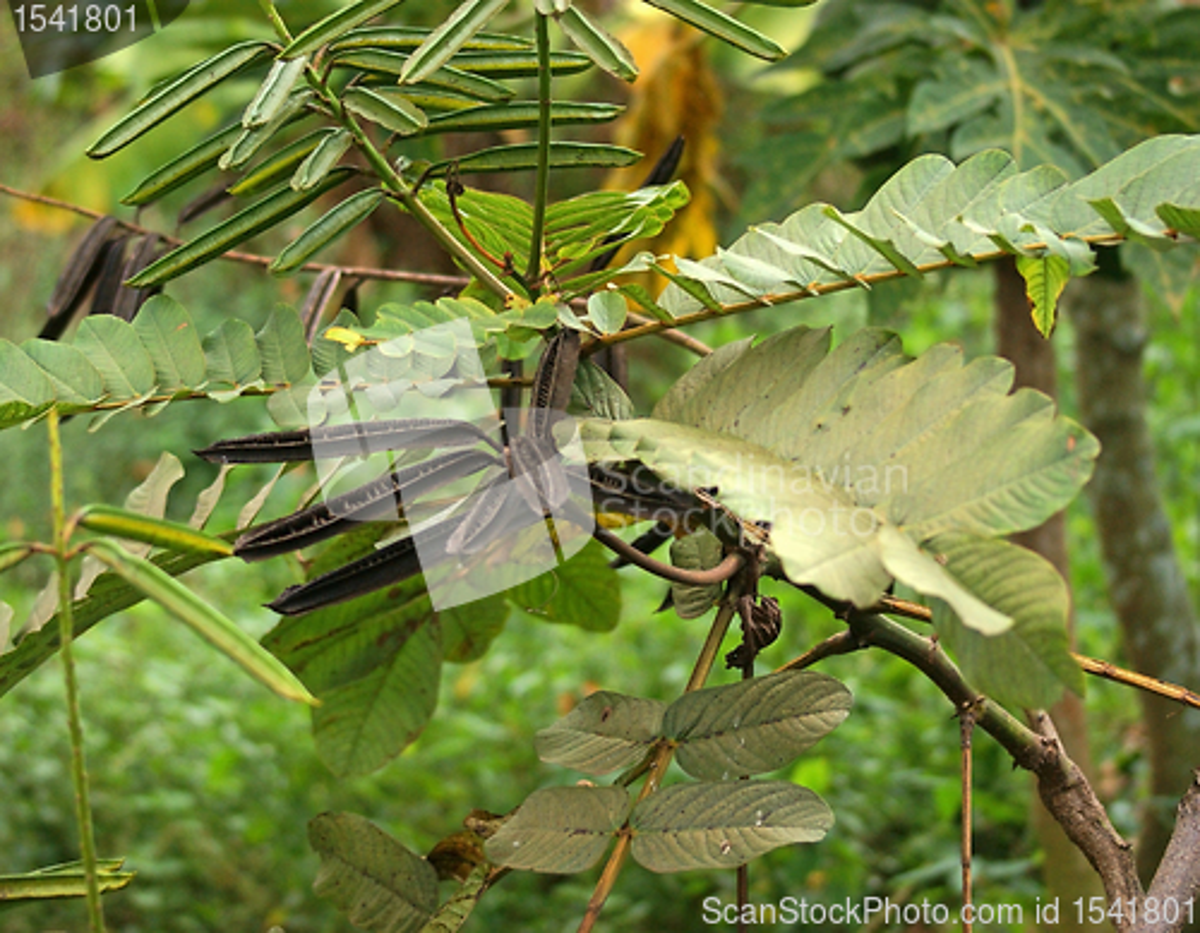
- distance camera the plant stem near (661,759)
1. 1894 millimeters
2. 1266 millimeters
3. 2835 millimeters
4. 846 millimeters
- 4
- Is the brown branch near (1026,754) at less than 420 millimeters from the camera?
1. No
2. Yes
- 1
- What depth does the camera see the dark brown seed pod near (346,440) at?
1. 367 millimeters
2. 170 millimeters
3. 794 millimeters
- 3
